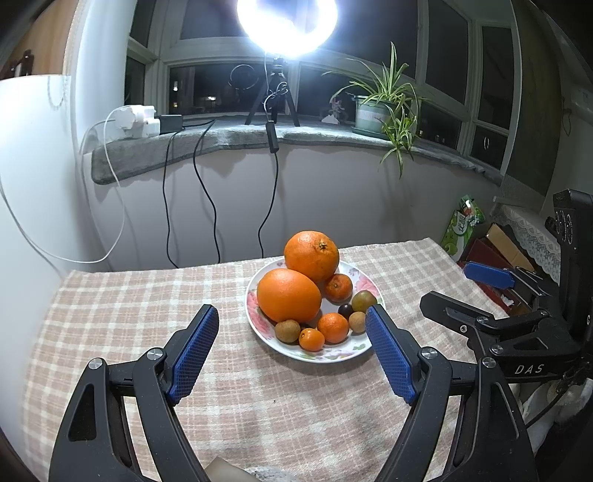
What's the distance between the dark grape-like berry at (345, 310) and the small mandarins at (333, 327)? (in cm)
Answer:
About 4.1 cm apart.
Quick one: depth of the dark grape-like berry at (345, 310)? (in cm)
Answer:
27.1 cm, roughly.
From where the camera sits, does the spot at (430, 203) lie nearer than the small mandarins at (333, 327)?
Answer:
Nope
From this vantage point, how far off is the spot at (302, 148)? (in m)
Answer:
The depth is 0.470 m.
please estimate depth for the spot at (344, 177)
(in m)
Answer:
Looks like 0.540 m.
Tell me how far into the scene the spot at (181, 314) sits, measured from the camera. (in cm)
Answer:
Depth: 27.0 cm.
